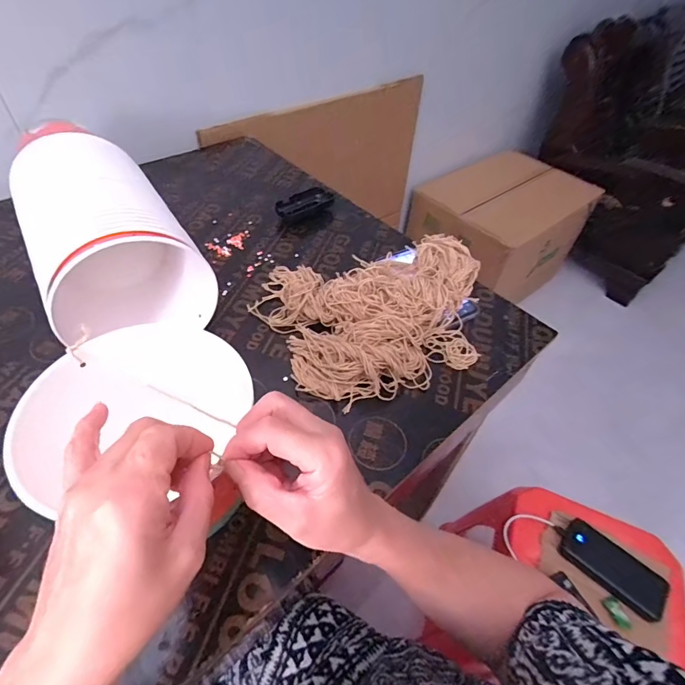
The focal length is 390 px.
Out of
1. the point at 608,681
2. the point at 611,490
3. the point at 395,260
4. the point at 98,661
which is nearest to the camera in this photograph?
the point at 98,661

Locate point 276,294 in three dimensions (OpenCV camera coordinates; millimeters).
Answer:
(-96, -70, 566)

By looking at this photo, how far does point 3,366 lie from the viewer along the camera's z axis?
46.6 cm

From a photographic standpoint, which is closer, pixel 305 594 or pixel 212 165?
pixel 305 594

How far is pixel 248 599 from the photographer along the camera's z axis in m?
0.33

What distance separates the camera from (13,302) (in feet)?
1.75

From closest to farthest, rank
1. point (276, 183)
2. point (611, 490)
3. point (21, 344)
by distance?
1. point (21, 344)
2. point (276, 183)
3. point (611, 490)

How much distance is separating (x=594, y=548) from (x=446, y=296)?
0.54 meters

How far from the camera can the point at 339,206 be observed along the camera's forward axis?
0.74 metres

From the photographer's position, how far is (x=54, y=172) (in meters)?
0.48

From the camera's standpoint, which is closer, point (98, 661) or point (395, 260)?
point (98, 661)

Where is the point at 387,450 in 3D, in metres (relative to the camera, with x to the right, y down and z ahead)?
(0.048, 0.117, 0.425)

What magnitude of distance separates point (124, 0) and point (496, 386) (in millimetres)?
911

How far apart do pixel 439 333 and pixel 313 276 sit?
20.3 cm

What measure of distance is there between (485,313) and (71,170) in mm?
575

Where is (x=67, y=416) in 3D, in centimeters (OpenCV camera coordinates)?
(-19.9, 5.3, 28.3)

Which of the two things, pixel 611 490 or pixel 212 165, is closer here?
pixel 212 165

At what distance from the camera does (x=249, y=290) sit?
576mm

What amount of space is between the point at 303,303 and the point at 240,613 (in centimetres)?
34.4

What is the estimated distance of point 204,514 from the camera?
21.6 cm

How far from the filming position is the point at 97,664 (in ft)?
0.56

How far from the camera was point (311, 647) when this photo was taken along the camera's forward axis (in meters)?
0.45

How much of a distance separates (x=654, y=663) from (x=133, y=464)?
1.053 feet
